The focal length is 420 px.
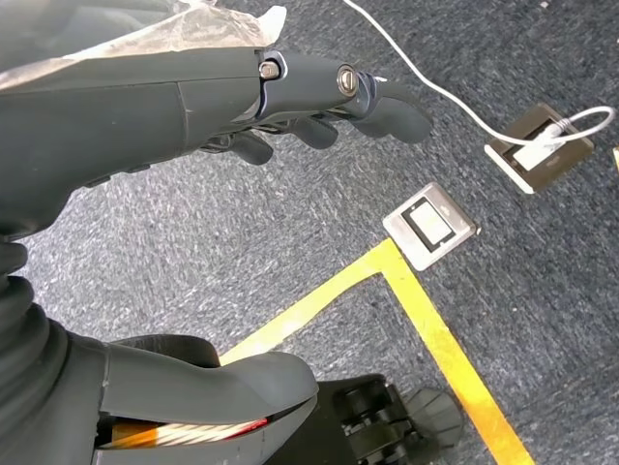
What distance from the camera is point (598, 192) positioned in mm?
630

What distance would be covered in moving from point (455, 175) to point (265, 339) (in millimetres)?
455

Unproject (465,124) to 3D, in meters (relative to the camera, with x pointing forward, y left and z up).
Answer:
(0.751, -0.281, 0.195)

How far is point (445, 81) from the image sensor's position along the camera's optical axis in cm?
79.5

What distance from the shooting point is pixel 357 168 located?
818 millimetres

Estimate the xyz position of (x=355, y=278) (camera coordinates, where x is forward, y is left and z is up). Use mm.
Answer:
(749, -82, -82)

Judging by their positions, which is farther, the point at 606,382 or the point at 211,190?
the point at 211,190

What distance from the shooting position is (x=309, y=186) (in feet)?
2.80

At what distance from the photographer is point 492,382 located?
0.61 m

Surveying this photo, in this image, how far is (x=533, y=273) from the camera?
632 millimetres

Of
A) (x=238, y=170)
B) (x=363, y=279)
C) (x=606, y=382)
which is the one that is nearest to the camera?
(x=606, y=382)

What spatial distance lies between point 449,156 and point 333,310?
34.4cm

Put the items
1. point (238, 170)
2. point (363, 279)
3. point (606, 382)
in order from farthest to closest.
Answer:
point (238, 170) > point (363, 279) > point (606, 382)

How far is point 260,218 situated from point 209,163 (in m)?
0.23

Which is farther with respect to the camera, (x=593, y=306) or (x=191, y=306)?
(x=191, y=306)

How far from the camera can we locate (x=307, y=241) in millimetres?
814

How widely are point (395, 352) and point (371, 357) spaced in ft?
0.13

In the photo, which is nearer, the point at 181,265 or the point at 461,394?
the point at 461,394

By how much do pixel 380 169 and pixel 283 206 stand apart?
21.2cm

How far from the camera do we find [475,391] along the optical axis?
0.61 m

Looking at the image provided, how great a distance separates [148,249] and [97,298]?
7.32 inches

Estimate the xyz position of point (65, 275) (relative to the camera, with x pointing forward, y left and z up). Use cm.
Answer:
(110.1, 65.1, -11.5)

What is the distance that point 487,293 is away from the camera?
0.65 meters
